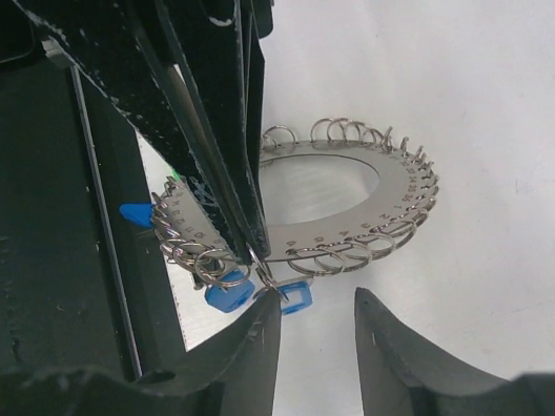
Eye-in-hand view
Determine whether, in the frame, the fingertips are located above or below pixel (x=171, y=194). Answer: Below.
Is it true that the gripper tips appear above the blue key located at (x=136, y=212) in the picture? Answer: No.
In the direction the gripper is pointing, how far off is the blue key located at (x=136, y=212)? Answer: 0.101 metres.
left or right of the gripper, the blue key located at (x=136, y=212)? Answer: Left.
